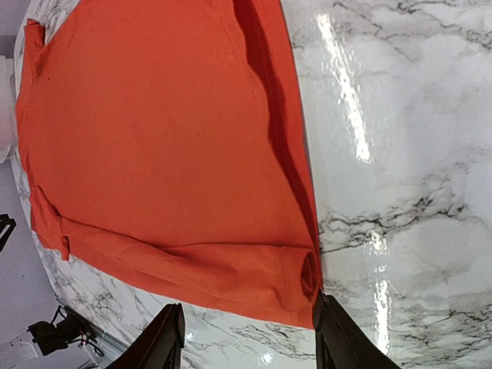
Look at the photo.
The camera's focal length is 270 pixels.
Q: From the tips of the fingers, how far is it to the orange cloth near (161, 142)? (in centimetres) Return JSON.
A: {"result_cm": 14.3}
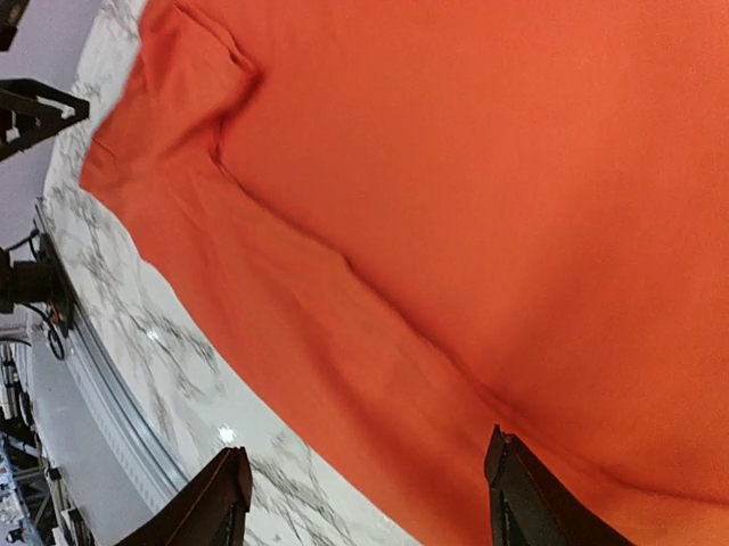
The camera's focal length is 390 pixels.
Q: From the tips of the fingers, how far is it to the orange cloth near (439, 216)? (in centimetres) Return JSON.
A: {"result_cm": 10.4}
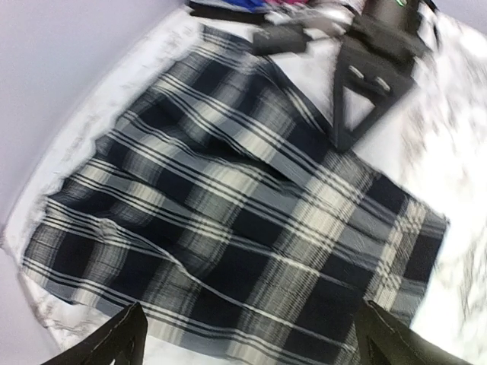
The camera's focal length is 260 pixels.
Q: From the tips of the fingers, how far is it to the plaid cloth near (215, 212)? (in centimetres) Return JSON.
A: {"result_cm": 13.8}
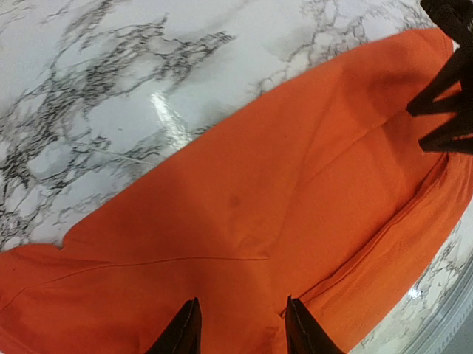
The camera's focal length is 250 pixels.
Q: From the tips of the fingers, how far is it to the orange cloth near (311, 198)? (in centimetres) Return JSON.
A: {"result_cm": 10.9}
